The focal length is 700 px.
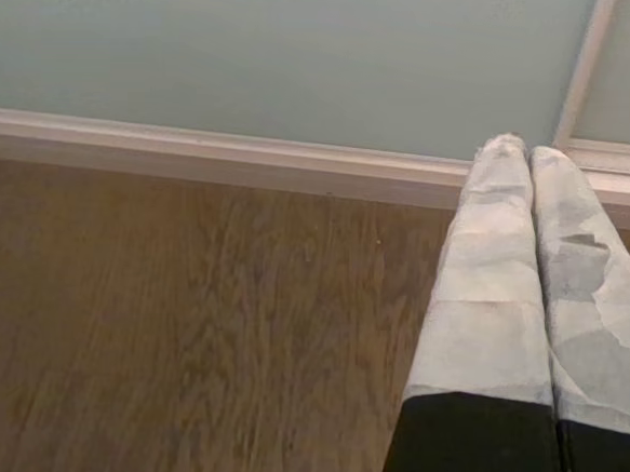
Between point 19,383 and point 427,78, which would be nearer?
point 427,78

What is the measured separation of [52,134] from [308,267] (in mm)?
299

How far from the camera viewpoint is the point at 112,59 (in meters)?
0.647

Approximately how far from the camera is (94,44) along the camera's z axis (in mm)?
630

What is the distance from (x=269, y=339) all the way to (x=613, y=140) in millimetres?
383

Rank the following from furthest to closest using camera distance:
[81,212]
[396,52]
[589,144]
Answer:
1. [81,212]
2. [589,144]
3. [396,52]

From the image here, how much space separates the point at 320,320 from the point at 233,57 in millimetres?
271

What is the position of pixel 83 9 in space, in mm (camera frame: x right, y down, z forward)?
(-179, -180, 588)

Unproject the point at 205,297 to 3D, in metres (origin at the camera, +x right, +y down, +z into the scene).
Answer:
(-0.106, 0.061, 0.745)

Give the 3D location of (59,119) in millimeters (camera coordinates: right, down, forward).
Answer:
(-255, -121, 772)

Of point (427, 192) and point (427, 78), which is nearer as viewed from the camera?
point (427, 78)

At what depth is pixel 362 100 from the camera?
2.044 ft

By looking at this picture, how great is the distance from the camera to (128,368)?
28.63 inches

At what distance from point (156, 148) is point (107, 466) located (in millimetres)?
310

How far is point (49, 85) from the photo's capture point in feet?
2.340

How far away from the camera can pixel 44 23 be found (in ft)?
2.018

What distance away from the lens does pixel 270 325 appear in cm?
72.3

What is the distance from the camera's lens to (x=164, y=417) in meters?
0.704

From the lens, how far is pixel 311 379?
0.695 metres

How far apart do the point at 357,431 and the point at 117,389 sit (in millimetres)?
233

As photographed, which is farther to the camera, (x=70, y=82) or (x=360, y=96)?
(x=70, y=82)

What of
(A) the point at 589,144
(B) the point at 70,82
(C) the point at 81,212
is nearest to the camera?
(A) the point at 589,144

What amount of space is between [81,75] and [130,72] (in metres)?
0.051
